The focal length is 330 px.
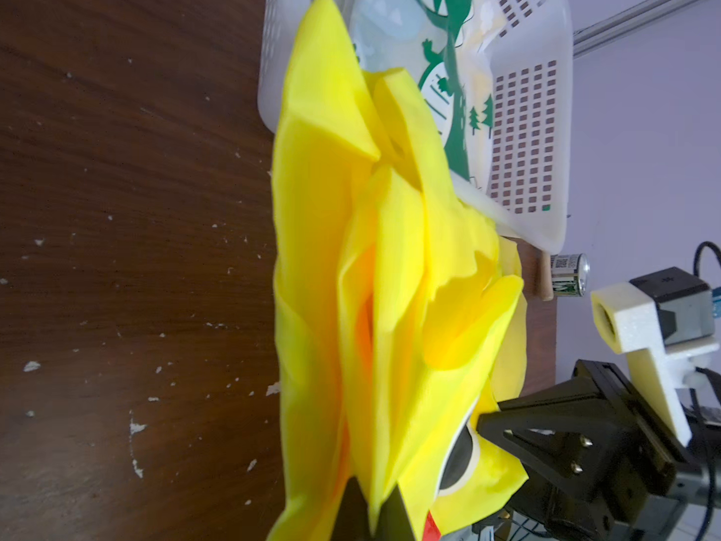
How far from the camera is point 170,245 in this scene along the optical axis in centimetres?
19.3

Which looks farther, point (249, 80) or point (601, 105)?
point (601, 105)

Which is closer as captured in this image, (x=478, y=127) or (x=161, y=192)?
(x=161, y=192)

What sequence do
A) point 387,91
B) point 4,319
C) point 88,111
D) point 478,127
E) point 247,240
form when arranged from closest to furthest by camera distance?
point 387,91 → point 4,319 → point 88,111 → point 247,240 → point 478,127

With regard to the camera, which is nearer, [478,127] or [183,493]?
[183,493]

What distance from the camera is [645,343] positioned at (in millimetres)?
179

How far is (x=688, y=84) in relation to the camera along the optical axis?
61.4 centimetres

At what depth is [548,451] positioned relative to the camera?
226 millimetres

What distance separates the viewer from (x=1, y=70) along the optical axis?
0.498 feet

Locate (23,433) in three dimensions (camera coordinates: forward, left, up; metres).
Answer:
(0.149, 0.152, -0.069)

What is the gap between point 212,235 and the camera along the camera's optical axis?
0.688 ft

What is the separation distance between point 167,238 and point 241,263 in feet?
0.147

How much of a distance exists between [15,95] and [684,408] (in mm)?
397

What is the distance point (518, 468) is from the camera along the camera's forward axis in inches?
9.59

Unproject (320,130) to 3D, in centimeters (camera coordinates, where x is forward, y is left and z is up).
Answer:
(8.1, 0.9, 3.1)

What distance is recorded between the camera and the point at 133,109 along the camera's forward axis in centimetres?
18.4

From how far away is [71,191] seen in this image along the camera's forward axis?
0.166 m

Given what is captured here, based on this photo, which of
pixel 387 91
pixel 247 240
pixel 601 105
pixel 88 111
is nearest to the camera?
pixel 387 91

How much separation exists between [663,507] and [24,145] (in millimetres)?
365

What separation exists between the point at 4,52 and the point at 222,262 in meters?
0.123

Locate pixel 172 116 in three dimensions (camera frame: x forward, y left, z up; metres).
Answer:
(0.197, 0.108, 0.082)

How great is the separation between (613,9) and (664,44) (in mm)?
115

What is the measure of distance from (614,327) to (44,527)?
0.305 metres
